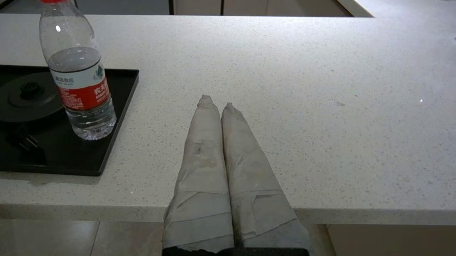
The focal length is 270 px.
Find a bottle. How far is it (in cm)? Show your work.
Pixel: (71, 54)
Edge pixels: (48, 65), (98, 50)
Apparent size = sqrt((98 - 48)^2 + (65 - 50)^2) = 52 px
Actual size: about 6.0 cm
Depth = focal length * actual size / apparent size = 270 * 6.0 / 52 = 31.2 cm
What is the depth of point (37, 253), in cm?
107.6
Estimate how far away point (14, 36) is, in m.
0.658
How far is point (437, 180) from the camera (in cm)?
36.0
